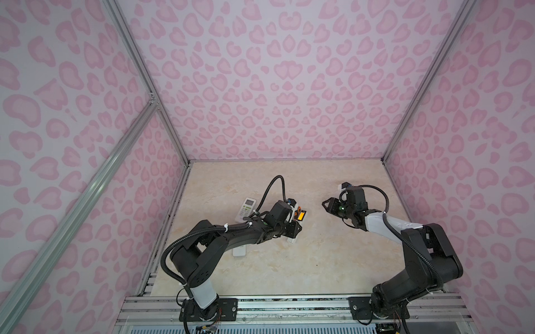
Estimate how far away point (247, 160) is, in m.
1.246
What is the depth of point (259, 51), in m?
0.832
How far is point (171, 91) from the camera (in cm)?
93.5
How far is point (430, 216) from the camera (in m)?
0.935
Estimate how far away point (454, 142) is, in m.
0.808
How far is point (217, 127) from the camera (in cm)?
108.7
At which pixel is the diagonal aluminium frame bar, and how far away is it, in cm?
(67, 224), 53.5 cm
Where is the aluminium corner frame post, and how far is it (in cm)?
(117, 17), 70.4 cm
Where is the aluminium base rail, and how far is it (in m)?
(446, 308), 0.764 m
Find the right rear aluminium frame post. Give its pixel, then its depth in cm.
(460, 18), 72.7 cm
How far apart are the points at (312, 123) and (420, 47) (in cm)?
51.4
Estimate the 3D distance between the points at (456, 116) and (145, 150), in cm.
126.6
